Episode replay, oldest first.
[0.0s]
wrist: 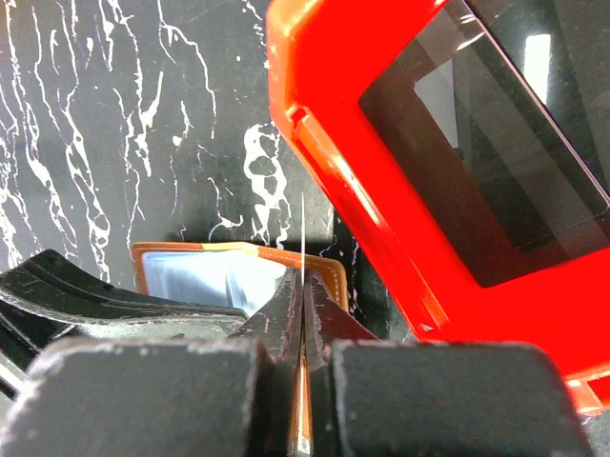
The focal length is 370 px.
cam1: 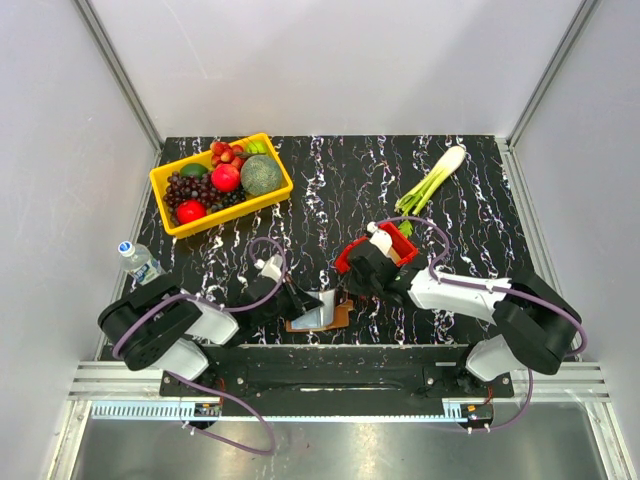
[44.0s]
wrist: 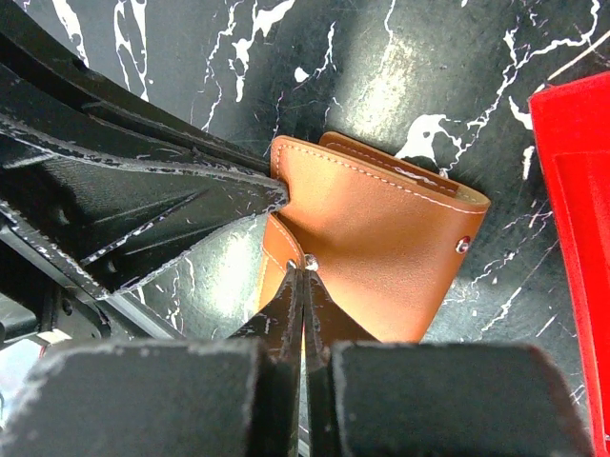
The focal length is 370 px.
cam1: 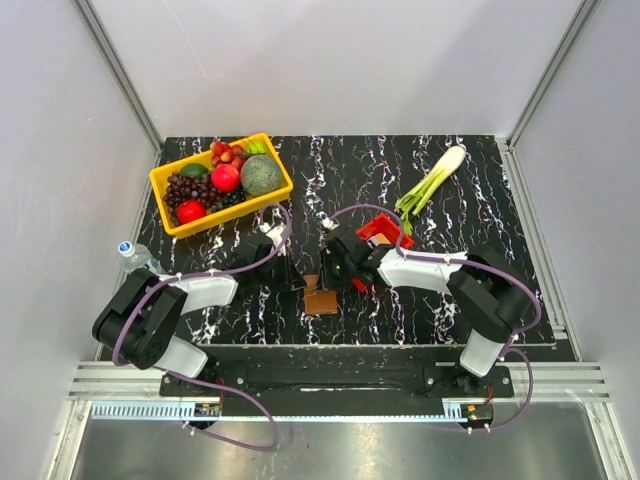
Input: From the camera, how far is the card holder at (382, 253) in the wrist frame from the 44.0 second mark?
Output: 14.1 cm
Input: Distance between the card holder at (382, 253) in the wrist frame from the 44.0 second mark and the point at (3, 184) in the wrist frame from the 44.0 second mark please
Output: 11.8 cm
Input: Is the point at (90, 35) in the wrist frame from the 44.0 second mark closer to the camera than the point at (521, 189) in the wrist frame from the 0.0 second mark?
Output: no
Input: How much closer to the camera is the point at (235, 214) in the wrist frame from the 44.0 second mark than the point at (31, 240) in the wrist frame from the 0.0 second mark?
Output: 18.5 cm
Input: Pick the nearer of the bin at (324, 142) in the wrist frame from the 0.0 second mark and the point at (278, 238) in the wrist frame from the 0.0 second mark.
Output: the bin at (324, 142) in the wrist frame from the 0.0 second mark
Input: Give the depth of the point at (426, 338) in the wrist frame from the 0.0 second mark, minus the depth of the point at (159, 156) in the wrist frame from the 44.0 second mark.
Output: 2.6 cm
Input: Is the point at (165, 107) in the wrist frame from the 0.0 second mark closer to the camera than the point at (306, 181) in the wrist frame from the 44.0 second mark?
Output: no
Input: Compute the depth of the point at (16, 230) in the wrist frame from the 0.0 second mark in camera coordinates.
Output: 34.1 cm
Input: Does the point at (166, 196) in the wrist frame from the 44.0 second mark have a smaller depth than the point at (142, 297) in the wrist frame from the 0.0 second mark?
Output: yes
